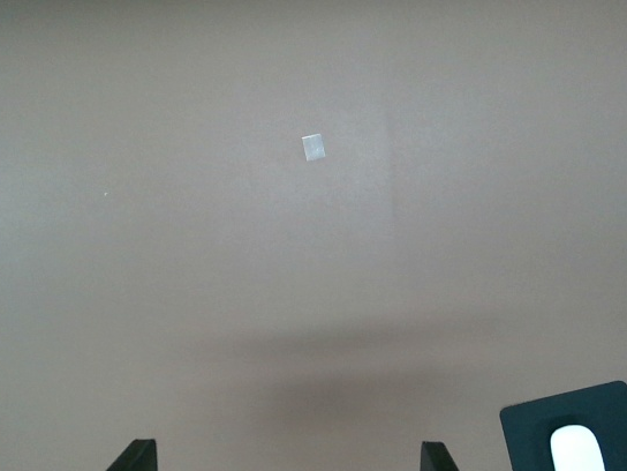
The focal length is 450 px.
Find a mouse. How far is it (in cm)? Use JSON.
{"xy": [574, 445], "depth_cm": 55.9}
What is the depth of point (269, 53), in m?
0.546
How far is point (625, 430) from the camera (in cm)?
56.3
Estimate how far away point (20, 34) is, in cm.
56.6
